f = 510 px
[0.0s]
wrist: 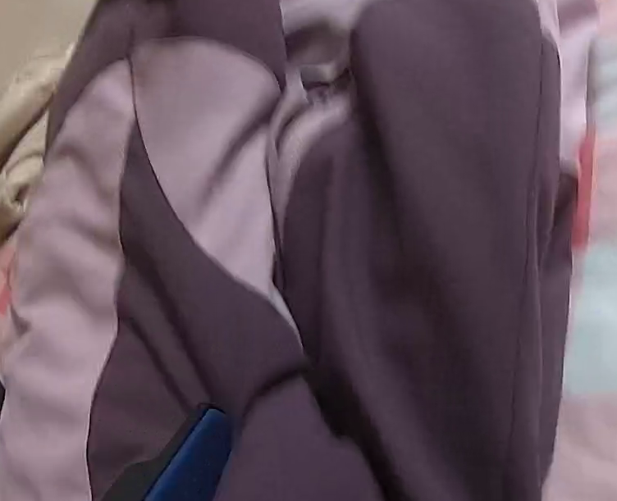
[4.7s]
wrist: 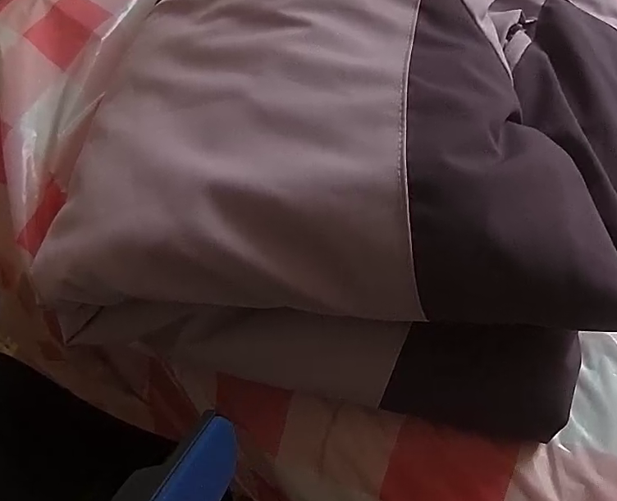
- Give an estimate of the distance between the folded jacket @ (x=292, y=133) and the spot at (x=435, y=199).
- 0.06 metres.
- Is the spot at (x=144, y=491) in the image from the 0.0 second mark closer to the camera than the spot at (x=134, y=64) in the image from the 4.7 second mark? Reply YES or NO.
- YES.
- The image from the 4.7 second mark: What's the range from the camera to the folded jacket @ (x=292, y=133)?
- 0.18 metres.
